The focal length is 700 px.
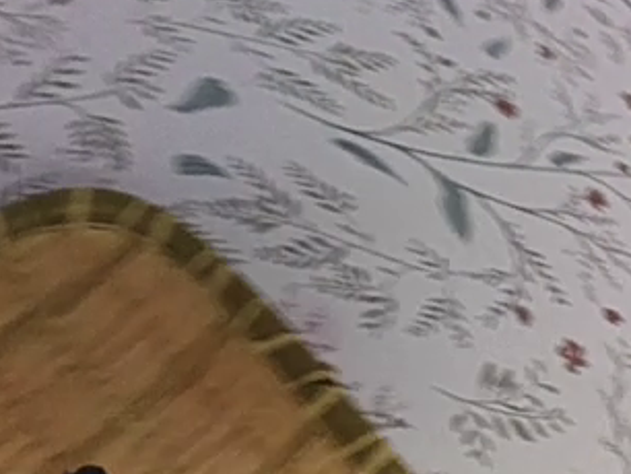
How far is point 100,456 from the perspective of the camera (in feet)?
0.715

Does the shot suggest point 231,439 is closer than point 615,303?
Yes

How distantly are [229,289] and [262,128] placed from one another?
0.345ft

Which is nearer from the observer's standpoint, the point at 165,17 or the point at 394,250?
the point at 394,250

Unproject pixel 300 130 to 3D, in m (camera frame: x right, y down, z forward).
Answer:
(-0.007, -0.049, 0.326)

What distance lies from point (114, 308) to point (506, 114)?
0.818 ft

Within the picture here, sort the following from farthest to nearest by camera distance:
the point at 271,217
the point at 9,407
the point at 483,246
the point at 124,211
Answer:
the point at 483,246
the point at 271,217
the point at 124,211
the point at 9,407

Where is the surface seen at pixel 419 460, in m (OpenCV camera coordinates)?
(0.039, 0.088, 0.265)

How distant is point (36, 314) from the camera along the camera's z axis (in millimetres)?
225

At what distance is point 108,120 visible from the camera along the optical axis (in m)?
0.293

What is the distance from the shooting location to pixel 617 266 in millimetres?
353

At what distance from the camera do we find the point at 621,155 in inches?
15.83

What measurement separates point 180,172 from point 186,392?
0.338 feet

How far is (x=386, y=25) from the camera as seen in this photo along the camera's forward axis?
15.18 inches

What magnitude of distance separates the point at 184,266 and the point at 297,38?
0.168 metres

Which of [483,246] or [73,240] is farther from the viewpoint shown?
[483,246]

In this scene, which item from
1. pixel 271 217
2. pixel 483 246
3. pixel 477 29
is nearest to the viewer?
pixel 271 217

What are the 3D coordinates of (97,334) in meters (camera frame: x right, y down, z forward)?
(-0.073, 0.034, 0.229)

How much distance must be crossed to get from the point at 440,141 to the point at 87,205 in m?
0.190

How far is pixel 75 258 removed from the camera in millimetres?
232

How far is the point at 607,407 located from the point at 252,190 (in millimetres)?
191

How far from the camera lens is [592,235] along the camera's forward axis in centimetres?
35.9

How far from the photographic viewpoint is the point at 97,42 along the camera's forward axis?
12.25 inches
